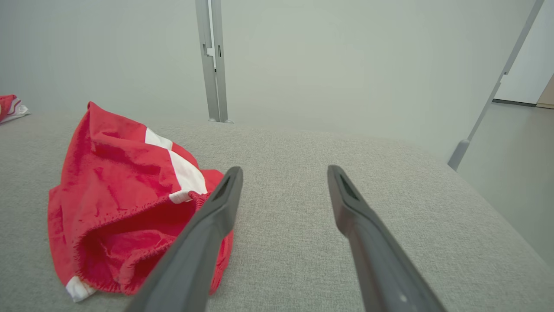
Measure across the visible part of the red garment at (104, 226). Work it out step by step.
Actual size ≈ 19.9 cm
Edges: (67, 290), (158, 135)
Size in the image = √((158 - 67)² + (290 - 135)²) = 180 px
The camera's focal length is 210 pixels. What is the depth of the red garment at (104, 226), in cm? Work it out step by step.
Distance = focal length · actual size / size in the image = 210 · 19.9 / 180 = 23.2 cm
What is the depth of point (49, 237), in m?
0.198
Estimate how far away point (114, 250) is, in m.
0.183
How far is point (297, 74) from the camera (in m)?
0.744
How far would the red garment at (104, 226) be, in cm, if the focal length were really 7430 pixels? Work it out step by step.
Distance = focal length · actual size / size in the image = 7430 · 19.9 / 180 = 821.4 cm
